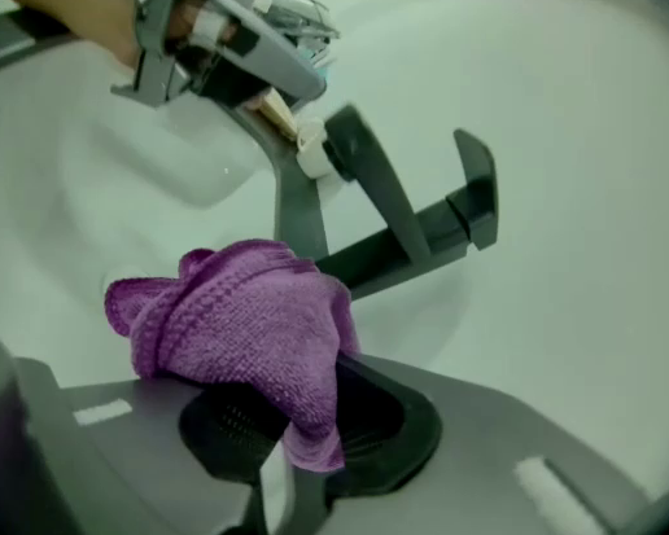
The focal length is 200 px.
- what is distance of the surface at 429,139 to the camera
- 25.8 centimeters
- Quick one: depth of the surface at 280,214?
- 21.8 centimeters
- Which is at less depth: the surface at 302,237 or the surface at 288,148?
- the surface at 302,237
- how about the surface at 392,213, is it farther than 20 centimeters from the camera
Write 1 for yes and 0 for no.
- 0
